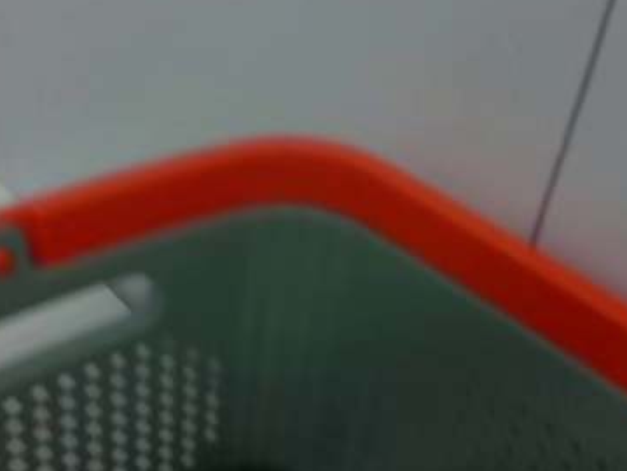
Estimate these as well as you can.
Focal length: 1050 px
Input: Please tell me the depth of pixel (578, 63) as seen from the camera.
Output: 330 millimeters
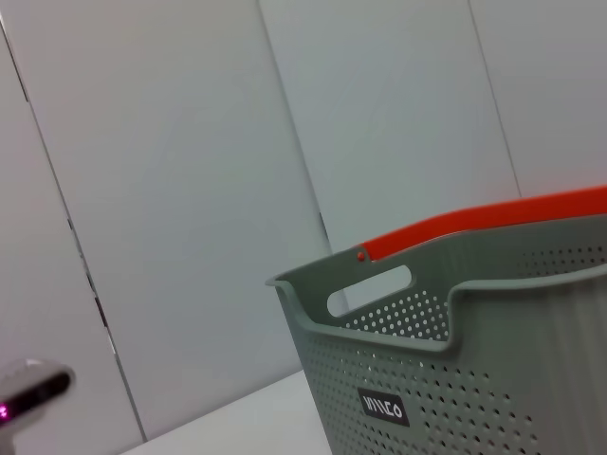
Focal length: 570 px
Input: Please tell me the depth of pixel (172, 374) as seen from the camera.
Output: 850 millimeters
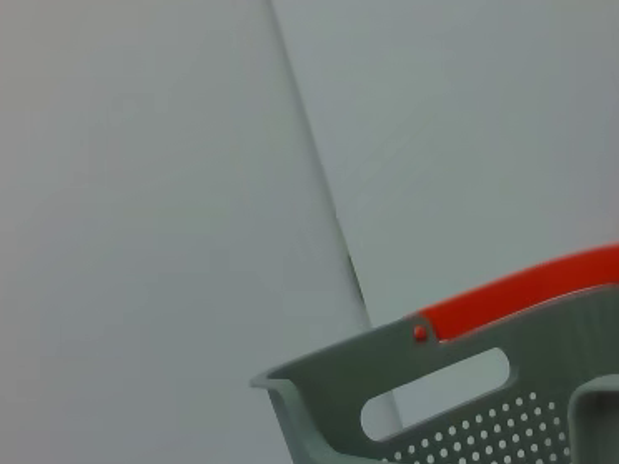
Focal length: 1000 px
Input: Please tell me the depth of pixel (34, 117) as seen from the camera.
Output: 862 millimeters
